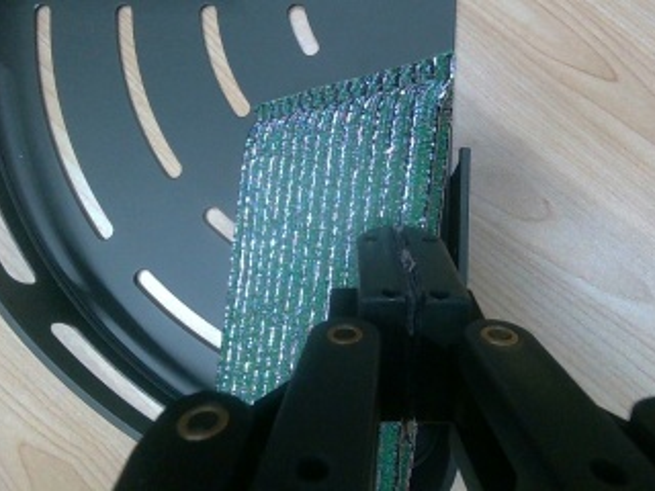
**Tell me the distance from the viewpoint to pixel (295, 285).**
6.2 in

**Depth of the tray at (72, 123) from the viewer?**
8.2 in

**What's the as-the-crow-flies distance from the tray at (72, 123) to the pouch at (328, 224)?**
5.5 in

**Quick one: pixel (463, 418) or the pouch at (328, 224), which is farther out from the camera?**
the pouch at (328, 224)

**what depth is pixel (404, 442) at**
3.4 in

